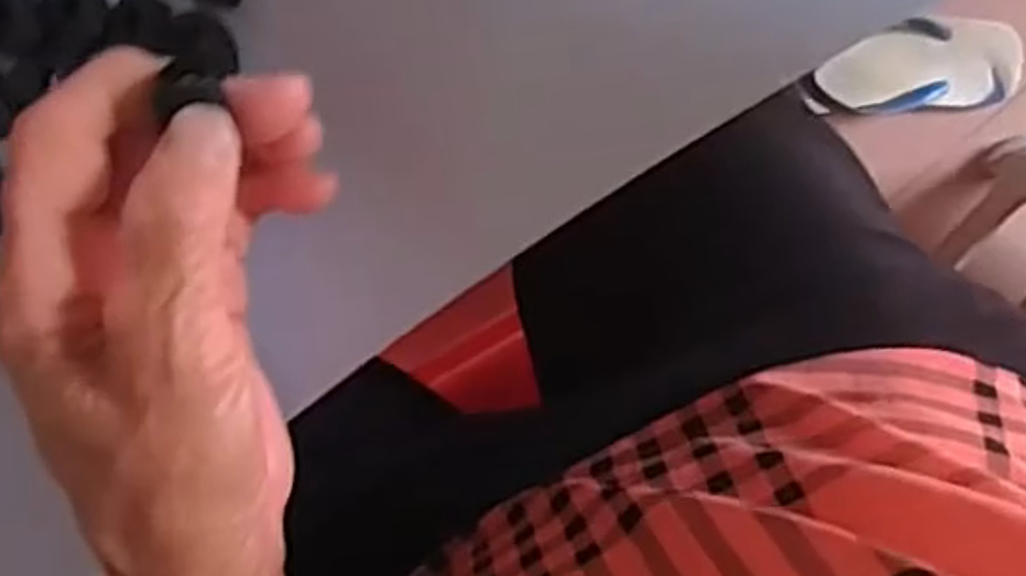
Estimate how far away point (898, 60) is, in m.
0.94
